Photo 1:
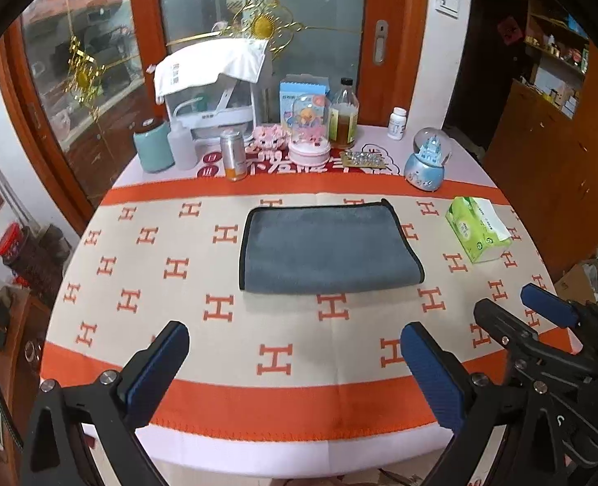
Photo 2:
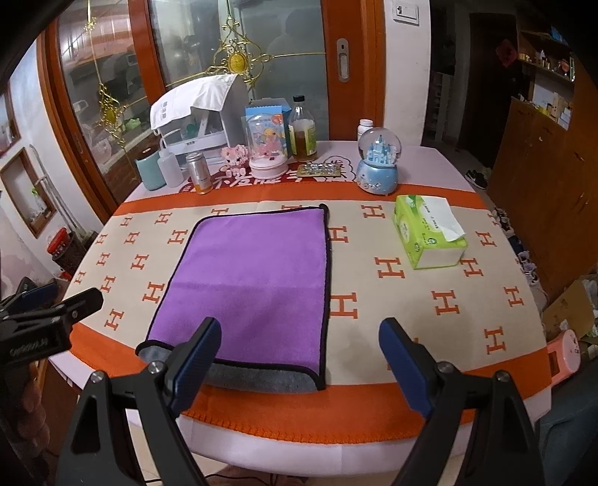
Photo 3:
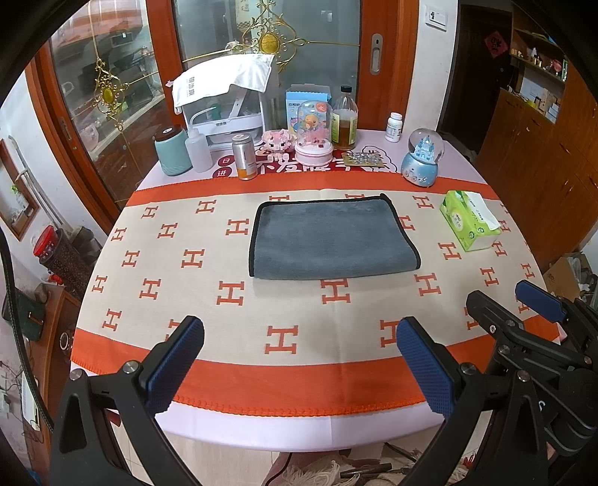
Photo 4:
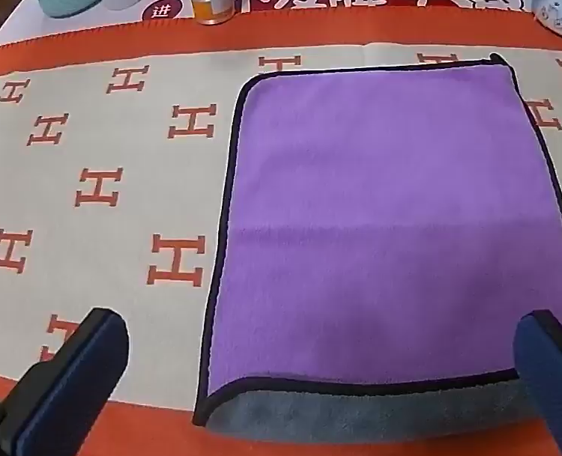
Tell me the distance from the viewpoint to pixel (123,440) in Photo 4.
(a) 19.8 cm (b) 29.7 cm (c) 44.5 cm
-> b
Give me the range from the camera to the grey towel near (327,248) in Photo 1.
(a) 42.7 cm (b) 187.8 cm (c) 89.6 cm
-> a
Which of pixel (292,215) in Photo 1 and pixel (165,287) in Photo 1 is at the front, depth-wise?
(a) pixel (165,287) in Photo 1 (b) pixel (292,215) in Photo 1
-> a
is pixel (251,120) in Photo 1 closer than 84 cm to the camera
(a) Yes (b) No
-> a
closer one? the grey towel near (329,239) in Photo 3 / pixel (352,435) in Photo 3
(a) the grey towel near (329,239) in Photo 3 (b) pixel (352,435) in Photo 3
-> b
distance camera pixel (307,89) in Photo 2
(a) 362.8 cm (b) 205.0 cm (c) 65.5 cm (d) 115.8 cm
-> c
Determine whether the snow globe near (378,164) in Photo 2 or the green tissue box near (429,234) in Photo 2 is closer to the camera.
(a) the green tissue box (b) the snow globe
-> a
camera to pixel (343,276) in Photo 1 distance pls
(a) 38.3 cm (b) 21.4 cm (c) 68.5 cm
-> a
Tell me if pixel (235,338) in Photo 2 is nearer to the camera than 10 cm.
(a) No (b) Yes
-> a
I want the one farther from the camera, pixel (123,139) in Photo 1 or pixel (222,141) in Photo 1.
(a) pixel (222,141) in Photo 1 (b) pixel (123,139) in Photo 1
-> b
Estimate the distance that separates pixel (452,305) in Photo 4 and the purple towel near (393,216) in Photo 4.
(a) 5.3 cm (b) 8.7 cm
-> b
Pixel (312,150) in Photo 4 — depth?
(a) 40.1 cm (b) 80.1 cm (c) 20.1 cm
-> a
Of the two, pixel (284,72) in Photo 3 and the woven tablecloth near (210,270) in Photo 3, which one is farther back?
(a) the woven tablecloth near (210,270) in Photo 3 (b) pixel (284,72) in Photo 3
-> b
